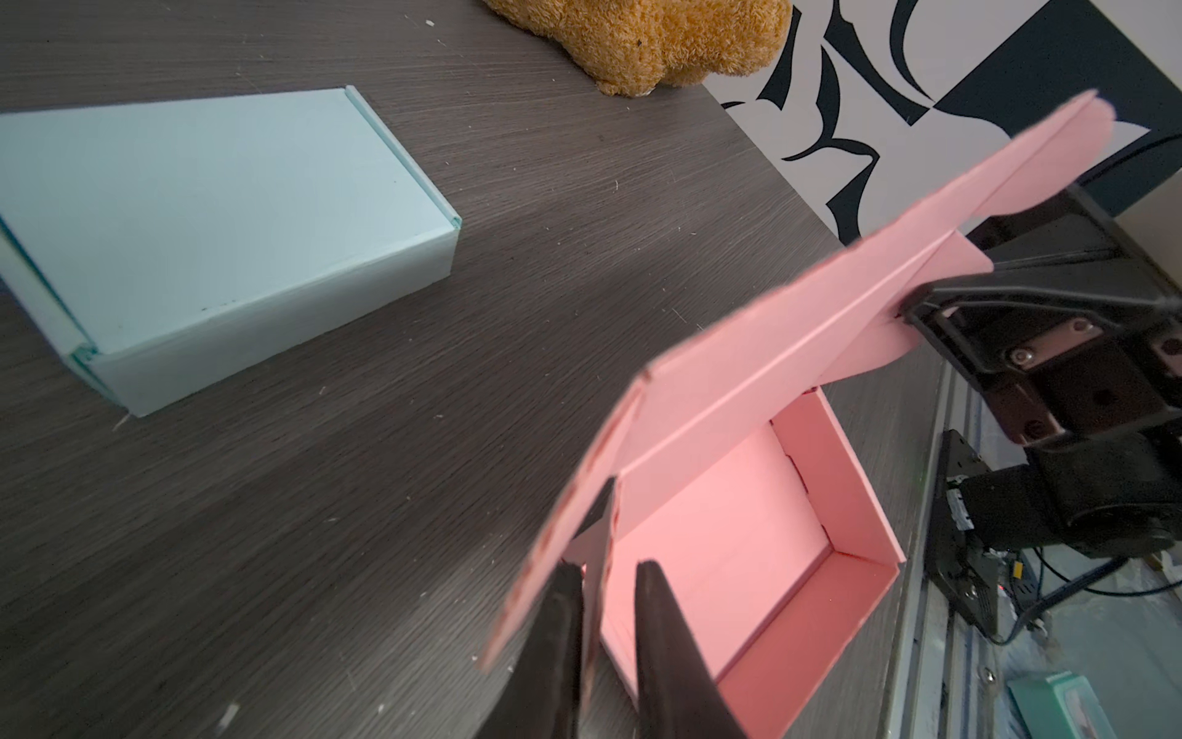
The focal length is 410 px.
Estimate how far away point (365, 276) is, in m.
0.201
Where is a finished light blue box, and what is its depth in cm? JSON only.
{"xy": [207, 229], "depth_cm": 16.7}
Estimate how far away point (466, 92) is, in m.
0.348
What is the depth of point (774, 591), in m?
0.242
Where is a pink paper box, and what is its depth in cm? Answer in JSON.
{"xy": [745, 501], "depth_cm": 25.4}
